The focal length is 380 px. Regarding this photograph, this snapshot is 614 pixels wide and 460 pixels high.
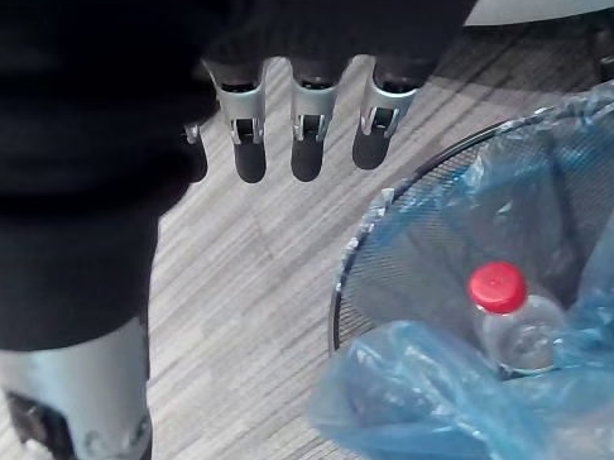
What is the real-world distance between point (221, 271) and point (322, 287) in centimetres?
25.6

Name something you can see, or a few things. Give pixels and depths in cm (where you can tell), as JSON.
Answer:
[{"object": "red cap", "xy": [497, 286], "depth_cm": 24.0}, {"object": "small round black mesh bin", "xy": [432, 240]}]

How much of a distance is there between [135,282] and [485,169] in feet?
0.791

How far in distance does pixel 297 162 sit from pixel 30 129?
5.31 inches

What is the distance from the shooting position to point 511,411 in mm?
151

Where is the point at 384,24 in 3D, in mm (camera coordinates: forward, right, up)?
(65, 12, 32)

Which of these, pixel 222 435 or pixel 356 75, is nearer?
pixel 222 435

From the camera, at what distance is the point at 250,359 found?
57.5cm

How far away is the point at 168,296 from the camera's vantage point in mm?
805

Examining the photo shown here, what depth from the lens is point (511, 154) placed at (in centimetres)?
24.2

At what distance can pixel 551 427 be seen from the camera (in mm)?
150

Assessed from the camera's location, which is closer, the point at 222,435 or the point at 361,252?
the point at 361,252

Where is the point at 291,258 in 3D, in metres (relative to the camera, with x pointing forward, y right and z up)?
(0.638, -0.028, -0.048)

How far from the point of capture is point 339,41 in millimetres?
68

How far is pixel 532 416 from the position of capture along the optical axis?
6.02 inches

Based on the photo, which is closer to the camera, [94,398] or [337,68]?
[94,398]

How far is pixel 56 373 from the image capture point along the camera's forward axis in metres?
0.054

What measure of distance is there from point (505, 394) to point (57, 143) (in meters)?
0.173
